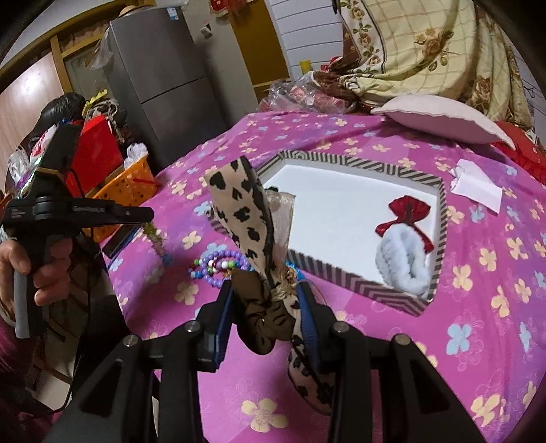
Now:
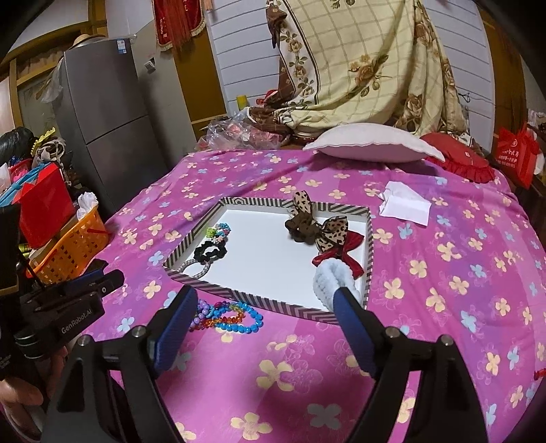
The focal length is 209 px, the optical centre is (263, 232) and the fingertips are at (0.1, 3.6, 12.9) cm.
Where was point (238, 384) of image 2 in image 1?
[265, 360]
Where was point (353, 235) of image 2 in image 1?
[424, 206]
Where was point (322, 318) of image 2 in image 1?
[381, 296]
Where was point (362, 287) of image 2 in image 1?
[430, 266]
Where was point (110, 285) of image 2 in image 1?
[136, 214]
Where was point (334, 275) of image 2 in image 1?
[404, 245]
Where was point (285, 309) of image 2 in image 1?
[340, 278]
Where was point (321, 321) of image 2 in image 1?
[379, 300]
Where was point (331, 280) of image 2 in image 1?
[401, 249]
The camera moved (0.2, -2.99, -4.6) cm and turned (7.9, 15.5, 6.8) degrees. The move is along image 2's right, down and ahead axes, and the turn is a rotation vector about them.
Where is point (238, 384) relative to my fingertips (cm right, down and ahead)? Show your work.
In image 1: (265, 360)
Lens distortion: too large to triangulate
Depth by eye ≈ 20.4 cm
Right of the camera ≈ -3.1 cm
Down from the camera ≈ 18.5 cm
Offset = (right, down, depth) − fingertips = (-3.1, 18.5, 20.4) − (0.1, 3.6, 12.9) = (-3.2, 14.9, 7.5) cm
Between the fingers? no
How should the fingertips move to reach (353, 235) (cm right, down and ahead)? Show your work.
In image 1: (424, 206)
Lens distortion: too large to triangulate
Depth by eye ≈ 34.4 cm
Right of the camera ≈ 15.8 cm
Down from the camera ≈ 0.5 cm
Offset = (right, down, depth) − fingertips = (15.8, 0.5, 34.4) − (0.1, 3.6, 12.9) = (15.7, -3.1, 21.5) cm
Between the fingers? no
